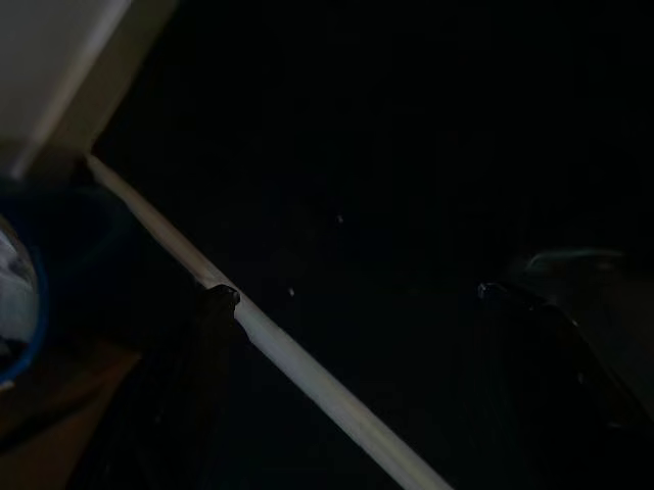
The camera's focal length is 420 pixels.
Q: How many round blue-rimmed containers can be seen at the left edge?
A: Just one
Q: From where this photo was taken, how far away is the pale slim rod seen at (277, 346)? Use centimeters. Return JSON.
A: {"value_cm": 67.0}
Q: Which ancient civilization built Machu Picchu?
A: Machu Picchu was built by the Inca.
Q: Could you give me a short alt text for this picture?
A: A dim view of a pale strip running diagonally past a dark surface, with a blue-rimmed container at the left edge.
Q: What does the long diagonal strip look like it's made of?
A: It looks like it could be wood.
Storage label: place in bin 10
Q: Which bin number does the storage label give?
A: Bin 10
